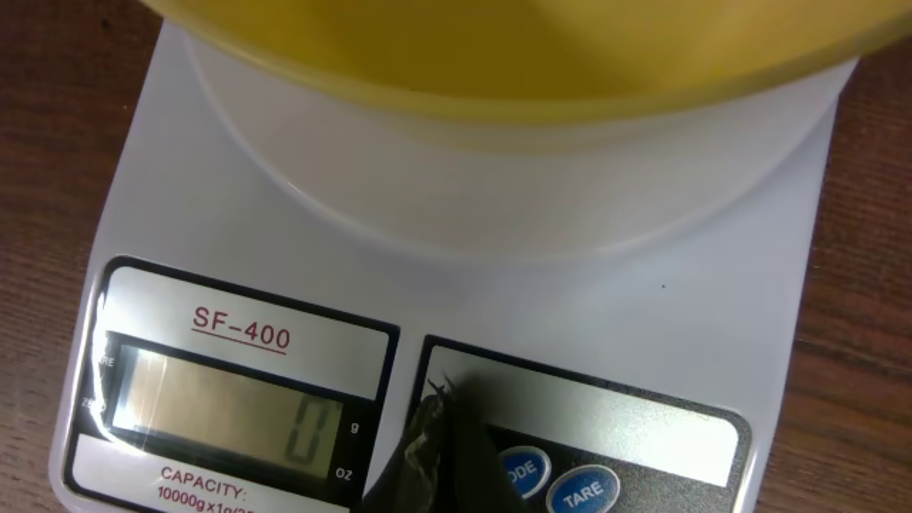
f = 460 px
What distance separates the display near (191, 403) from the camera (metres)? 0.102 metres
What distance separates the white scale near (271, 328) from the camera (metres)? 0.101 metres
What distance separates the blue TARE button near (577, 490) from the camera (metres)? 0.095 metres
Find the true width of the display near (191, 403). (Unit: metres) 0.017 metres
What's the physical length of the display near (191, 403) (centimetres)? 5.1 centimetres
